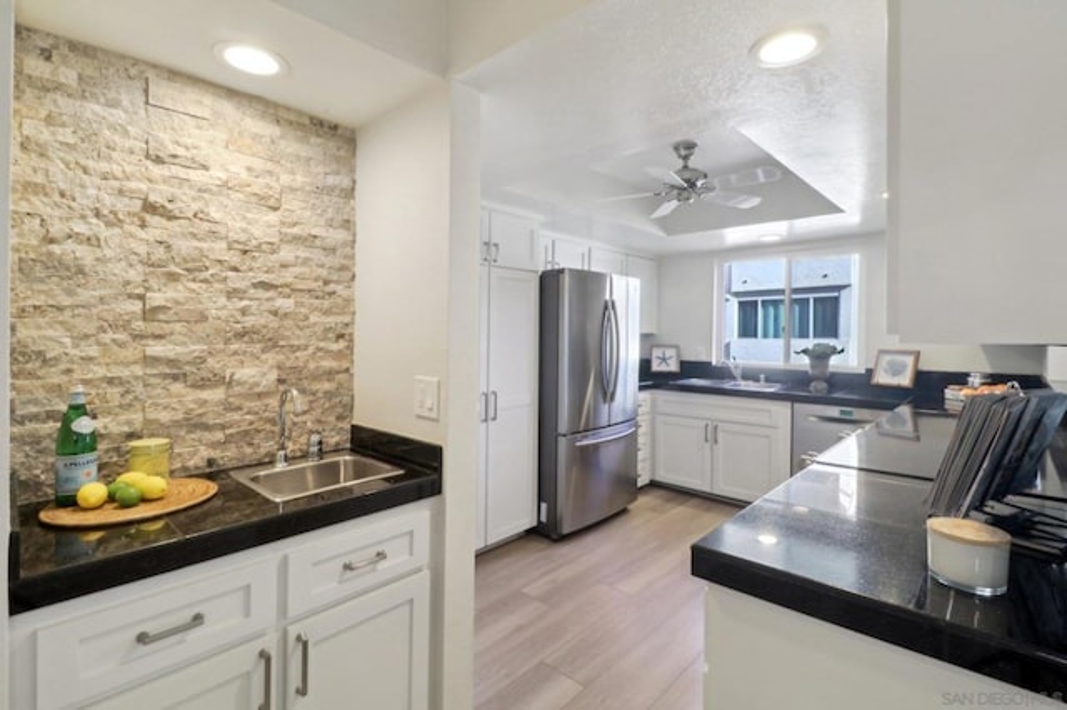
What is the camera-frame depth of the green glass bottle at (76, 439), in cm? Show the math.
Edges: (75, 387), (75, 504)
True span across the view ≈ 29.8 cm
Apparent span = 504 - 387 = 117 px
Focal length ≈ 500 px
Distance from the camera = focal length × true span / apparent span = 500 × 29.8 / 117 = 127.4 cm
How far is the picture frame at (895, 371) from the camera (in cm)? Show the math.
Edges: (872, 369), (917, 369)
True span across the view ≈ 34.2 cm
Apparent span = 917 - 872 = 45 px
Distance from the camera = focal length × true span / apparent span = 500 × 34.2 / 45 = 380.0 cm
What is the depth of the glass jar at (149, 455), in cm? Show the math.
Edges: (127, 457), (171, 457)
True span across the view ≈ 12.5 cm
Apparent span = 171 - 127 = 44 px
Distance from the camera = focal length × true span / apparent span = 500 × 12.5 / 44 = 142.0 cm
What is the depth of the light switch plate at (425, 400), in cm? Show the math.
Edges: (428, 376), (428, 420)
True span across the view ≈ 14.4 cm
Apparent span = 420 - 376 = 44 px
Distance from the camera = focal length × true span / apparent span = 500 × 14.4 / 44 = 163.6 cm
